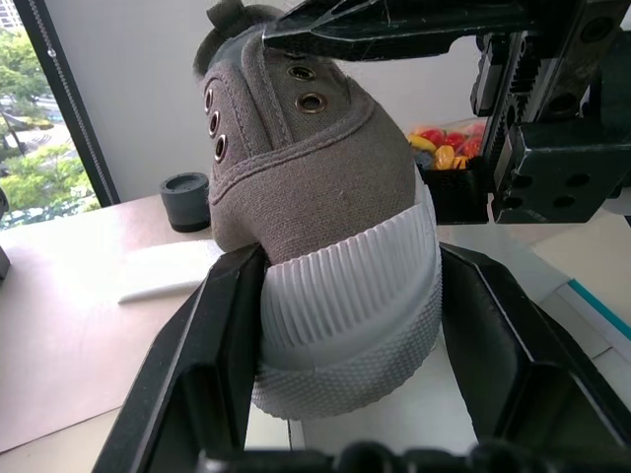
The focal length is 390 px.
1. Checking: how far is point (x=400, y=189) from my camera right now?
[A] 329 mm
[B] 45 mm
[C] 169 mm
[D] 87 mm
D
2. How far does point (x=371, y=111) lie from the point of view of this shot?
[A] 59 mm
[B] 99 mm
B
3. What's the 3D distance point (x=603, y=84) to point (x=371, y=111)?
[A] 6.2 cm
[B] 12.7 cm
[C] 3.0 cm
A
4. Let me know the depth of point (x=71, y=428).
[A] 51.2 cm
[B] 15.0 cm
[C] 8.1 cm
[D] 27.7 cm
D
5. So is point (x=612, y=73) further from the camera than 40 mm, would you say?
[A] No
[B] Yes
B
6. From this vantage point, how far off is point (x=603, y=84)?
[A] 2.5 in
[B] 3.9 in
B
